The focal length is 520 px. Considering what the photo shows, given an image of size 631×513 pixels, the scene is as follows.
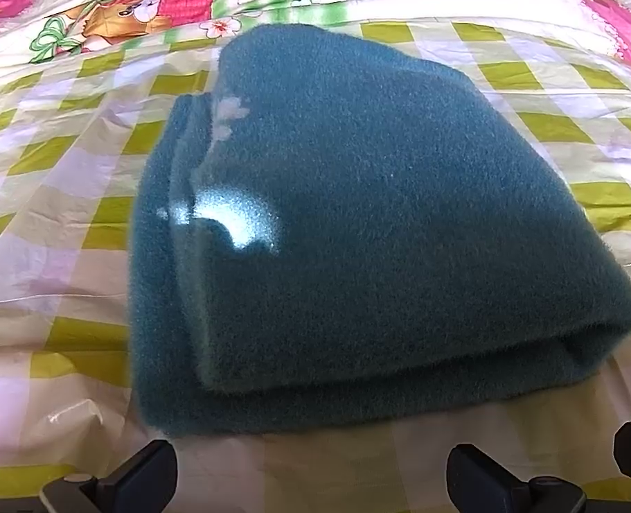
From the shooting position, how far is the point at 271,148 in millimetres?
242

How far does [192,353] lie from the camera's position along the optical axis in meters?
0.18

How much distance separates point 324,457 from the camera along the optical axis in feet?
0.62

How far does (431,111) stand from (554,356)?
14.6cm

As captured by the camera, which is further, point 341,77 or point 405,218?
point 341,77

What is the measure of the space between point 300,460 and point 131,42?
55.9cm

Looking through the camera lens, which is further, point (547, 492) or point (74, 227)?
point (74, 227)

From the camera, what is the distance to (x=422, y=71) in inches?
13.63

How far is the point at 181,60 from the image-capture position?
519 mm

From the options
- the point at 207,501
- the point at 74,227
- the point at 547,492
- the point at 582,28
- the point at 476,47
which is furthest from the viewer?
the point at 582,28

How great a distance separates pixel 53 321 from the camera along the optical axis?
0.23m

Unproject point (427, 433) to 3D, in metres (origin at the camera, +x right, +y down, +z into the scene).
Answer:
(0.047, 0.072, 0.201)

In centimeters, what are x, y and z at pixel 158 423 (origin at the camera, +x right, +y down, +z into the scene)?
(-6.0, 6.2, 18.2)

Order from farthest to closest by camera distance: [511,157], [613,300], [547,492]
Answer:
[511,157]
[613,300]
[547,492]

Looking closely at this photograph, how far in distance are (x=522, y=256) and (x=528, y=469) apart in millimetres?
87

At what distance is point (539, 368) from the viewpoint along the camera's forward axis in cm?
20.9

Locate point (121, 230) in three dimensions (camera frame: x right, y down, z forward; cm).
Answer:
(-11.6, -1.8, 29.6)

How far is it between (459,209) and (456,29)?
438 millimetres

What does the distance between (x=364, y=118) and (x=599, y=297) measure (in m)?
0.15

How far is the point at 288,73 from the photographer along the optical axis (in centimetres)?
29.7

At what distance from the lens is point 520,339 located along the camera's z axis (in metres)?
0.19
